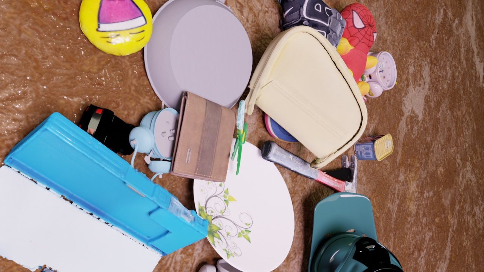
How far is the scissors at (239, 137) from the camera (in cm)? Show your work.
Opposite edges: (244, 105), (236, 173)
Actual span across the line of sight ~ 11.3 cm
Span in pixels = sqrt((244 - 236)**2 + (173 - 105)**2) = 68 px
Focal length ~ 350 px
Depth = focal length * actual span / span in pixels = 350 * 11.3 / 68 = 58.2 cm
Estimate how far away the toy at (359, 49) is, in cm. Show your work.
Opposite edges: (360, 4), (362, 95)
Actual span across the line of sight ~ 21.5 cm
Span in pixels = sqrt((362 - 360)**2 + (95 - 4)**2) = 91 px
Depth = focal length * actual span / span in pixels = 350 * 21.5 / 91 = 82.7 cm
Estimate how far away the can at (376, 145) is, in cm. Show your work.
Opposite edges: (354, 151), (393, 146)
Actual span across the line of sight ~ 10.1 cm
Span in pixels = sqrt((393 - 354)**2 + (151 - 146)**2) = 39 px
Depth = focal length * actual span / span in pixels = 350 * 10.1 / 39 = 90.6 cm
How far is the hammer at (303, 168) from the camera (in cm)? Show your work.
Opposite edges: (262, 157), (356, 173)
Actual span across the line of sight ~ 20.4 cm
Span in pixels = sqrt((356 - 262)**2 + (173 - 157)**2) = 95 px
Depth = focal length * actual span / span in pixels = 350 * 20.4 / 95 = 75.2 cm
